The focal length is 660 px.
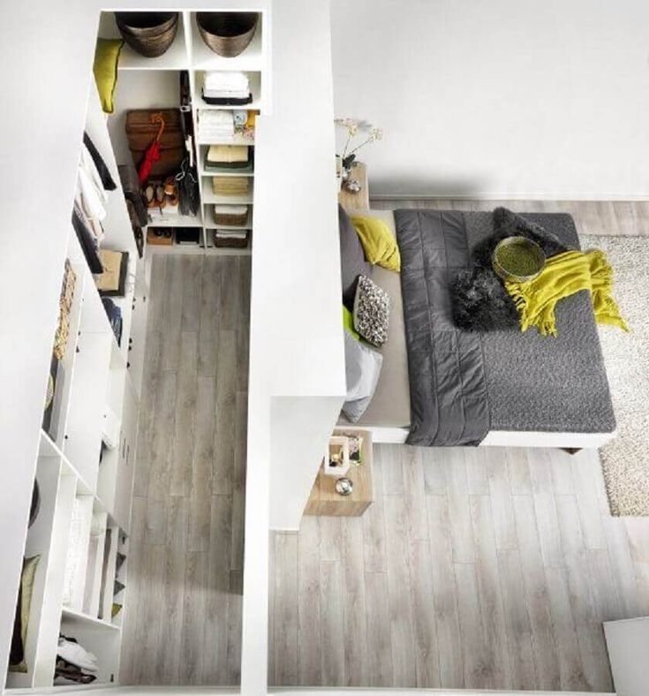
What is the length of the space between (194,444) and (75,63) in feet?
6.27

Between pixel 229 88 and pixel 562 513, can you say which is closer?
pixel 229 88

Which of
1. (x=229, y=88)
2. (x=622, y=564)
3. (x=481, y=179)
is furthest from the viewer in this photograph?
(x=481, y=179)

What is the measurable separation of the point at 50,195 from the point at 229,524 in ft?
6.19

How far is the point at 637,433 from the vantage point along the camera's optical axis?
3.65 metres

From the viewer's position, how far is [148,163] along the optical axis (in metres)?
3.17

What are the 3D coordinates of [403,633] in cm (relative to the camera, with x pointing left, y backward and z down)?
(-37, -312, 135)

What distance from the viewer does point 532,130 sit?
379 centimetres

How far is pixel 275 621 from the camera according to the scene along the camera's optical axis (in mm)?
3117

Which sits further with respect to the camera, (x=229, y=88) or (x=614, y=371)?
(x=614, y=371)

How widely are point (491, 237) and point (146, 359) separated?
78.2 inches

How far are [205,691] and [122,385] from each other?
134cm

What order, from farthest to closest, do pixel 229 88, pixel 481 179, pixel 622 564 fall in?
pixel 481 179 > pixel 622 564 > pixel 229 88

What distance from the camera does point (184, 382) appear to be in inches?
141

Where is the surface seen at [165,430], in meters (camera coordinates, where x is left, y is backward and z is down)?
(0.84, -3.47, 0.44)

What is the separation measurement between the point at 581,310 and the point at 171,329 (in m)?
2.22

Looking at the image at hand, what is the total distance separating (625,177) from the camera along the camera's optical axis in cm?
416

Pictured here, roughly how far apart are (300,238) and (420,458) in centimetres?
173

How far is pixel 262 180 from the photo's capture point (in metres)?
2.30

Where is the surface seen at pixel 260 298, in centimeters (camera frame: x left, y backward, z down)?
(21, -210, -16)

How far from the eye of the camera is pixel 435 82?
3.46 metres

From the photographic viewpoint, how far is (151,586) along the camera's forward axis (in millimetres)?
3143
